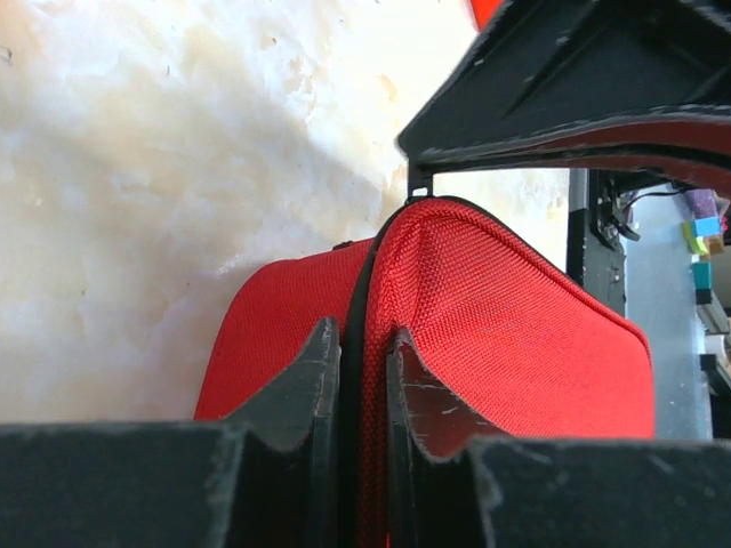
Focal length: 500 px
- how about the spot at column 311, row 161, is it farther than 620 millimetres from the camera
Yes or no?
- No.
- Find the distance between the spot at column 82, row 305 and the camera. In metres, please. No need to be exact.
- About 0.16 metres.
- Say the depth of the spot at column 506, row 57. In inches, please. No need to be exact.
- Looks like 6 inches.
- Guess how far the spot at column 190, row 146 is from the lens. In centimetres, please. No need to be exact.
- About 20 centimetres.
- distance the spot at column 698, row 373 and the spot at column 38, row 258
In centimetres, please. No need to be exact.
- Roughly 99 centimetres.
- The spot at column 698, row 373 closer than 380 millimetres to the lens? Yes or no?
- No.
